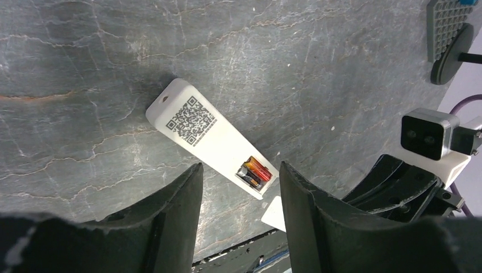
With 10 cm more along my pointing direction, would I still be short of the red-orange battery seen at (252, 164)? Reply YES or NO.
NO
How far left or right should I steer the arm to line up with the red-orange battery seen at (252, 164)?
right by 0.9 cm
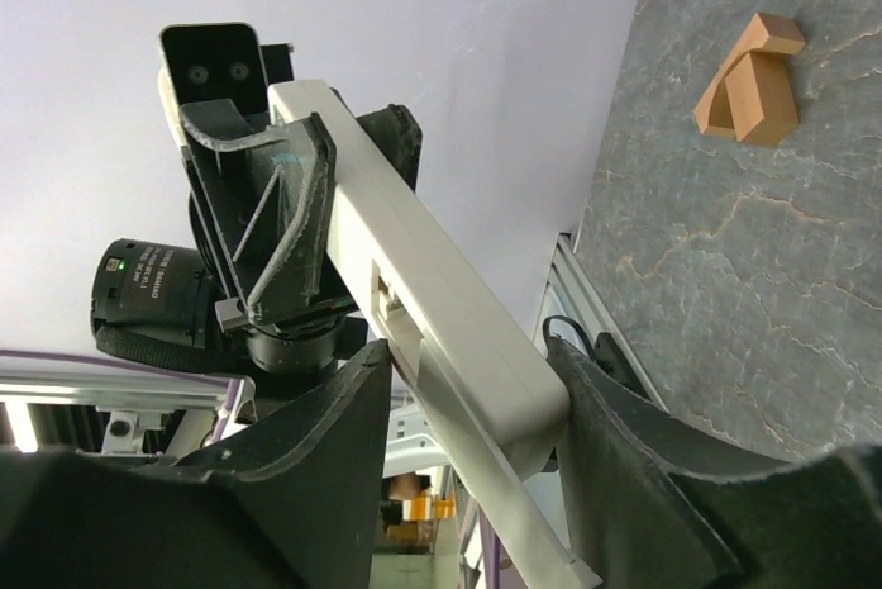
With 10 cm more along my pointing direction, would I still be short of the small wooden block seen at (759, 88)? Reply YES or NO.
YES
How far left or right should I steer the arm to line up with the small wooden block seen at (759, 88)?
right by 16.9 cm
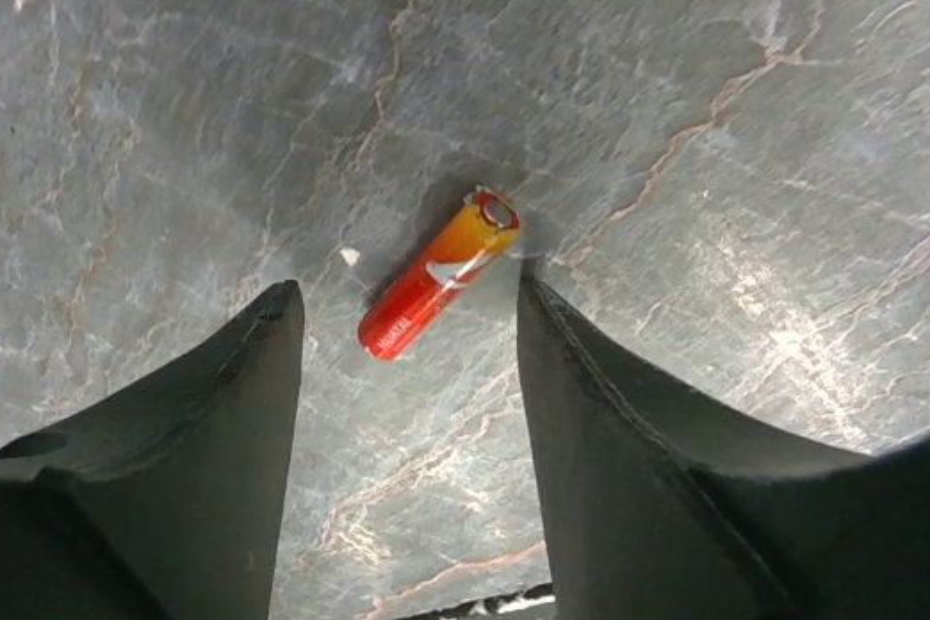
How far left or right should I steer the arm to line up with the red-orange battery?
right by 1.3 cm
